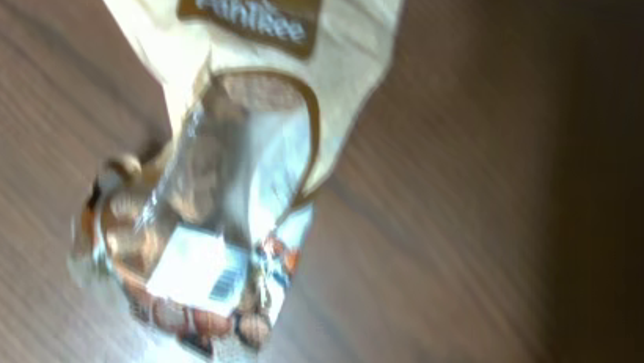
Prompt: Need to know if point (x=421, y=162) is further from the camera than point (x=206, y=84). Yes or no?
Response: yes

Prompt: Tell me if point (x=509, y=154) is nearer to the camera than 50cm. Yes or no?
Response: yes

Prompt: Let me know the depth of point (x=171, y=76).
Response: 23.4cm

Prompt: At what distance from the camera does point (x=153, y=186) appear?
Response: 23.8cm

